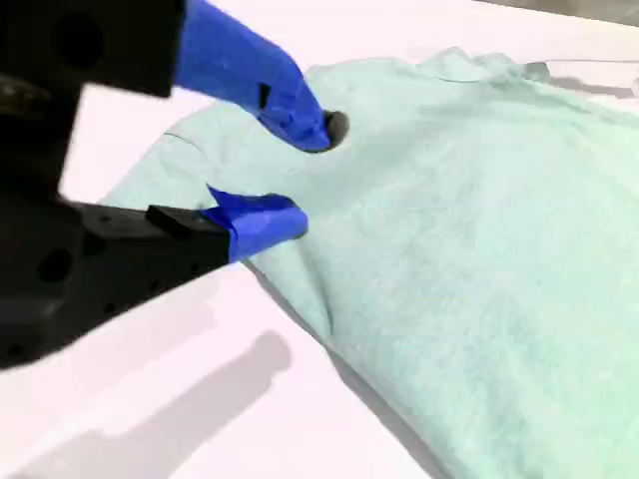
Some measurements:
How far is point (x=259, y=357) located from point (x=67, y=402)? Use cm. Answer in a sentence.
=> Measured point to point, point (x=259, y=357) and point (x=67, y=402) are 5.6 cm apart.
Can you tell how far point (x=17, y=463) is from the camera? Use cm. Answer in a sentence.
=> Point (x=17, y=463) lies at roughly 11.7 cm from the camera.
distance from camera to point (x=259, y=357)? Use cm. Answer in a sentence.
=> Point (x=259, y=357) lies at roughly 14.0 cm from the camera.
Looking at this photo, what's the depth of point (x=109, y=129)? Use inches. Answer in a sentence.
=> Relative to the camera, point (x=109, y=129) sits at a depth of 10.2 in.
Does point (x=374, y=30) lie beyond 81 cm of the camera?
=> no
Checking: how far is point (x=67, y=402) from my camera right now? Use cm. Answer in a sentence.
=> Point (x=67, y=402) lies at roughly 13.0 cm from the camera.
